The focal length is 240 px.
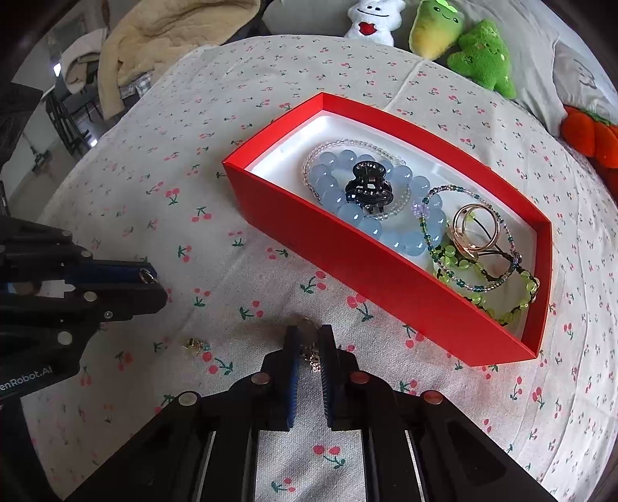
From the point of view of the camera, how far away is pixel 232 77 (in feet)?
0.917

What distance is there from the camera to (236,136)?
0.629 ft

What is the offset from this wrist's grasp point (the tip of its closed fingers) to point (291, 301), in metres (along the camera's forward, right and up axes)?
(0.003, -0.012, 0.020)

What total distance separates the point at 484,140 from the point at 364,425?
0.292 m

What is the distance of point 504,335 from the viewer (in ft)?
0.227

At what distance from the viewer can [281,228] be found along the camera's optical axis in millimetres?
127

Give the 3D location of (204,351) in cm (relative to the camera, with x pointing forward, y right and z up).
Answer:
(11.8, -5.9, -4.5)

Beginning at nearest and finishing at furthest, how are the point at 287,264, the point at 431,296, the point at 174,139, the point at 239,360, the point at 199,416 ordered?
the point at 199,416, the point at 431,296, the point at 239,360, the point at 287,264, the point at 174,139

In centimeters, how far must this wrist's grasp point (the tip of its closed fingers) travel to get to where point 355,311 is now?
2.8

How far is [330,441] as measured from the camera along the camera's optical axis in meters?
0.097

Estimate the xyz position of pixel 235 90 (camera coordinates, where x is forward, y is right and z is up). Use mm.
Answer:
(243, -102, 247)

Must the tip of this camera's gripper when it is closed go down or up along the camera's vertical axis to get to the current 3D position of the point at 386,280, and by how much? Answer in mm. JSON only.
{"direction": "up", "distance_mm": 33}

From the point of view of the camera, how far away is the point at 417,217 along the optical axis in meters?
0.102

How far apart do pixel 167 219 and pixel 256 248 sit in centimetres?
7.6

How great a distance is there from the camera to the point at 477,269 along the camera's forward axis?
9.9 cm

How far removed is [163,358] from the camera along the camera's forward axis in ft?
0.374

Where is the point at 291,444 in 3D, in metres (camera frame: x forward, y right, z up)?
(0.098, -0.010, -0.088)

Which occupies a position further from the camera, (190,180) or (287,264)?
(190,180)

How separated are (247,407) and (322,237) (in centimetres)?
7.6

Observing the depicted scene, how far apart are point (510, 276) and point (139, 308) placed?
0.636 feet

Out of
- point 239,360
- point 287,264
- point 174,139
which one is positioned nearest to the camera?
point 239,360

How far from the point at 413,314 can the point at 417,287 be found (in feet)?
0.091

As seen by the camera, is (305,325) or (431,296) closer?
(431,296)

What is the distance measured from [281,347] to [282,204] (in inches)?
2.85

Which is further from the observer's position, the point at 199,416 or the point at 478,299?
the point at 478,299

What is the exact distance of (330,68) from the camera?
0.803ft

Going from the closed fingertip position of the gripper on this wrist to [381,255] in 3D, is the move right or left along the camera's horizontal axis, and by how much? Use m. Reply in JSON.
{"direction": "right", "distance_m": 0.026}
